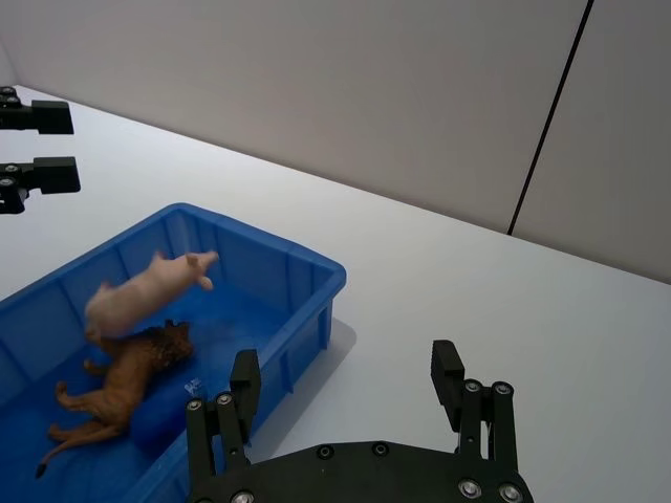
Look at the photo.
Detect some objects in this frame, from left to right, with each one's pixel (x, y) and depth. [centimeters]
- pink pig figurine: [111, 311], 27.0 cm
- brown lion figurine: [136, 358], 27.7 cm
- blue plastic bin: [273, 296], 35.3 cm

